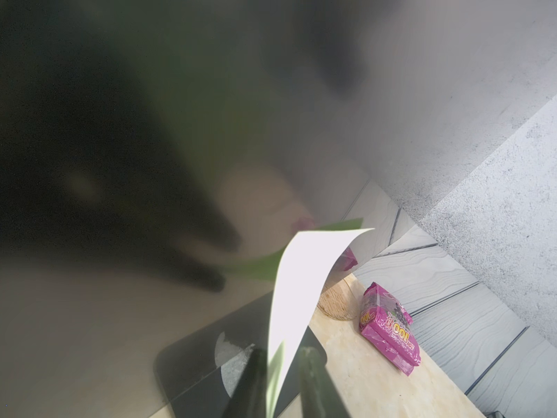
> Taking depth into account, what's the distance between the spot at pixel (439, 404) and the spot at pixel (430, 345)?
around 17.9 centimeters
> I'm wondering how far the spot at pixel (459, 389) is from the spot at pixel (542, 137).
around 57.4 centimeters
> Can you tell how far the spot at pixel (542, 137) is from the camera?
around 49.2 centimeters
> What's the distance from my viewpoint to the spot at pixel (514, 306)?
around 55.0 centimeters
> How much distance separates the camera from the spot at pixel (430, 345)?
around 65.4 centimeters
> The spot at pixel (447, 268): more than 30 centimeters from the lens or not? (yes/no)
yes
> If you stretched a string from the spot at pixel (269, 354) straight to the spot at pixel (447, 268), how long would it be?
around 70.0 centimeters
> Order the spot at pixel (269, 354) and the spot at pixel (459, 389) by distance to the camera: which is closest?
the spot at pixel (269, 354)
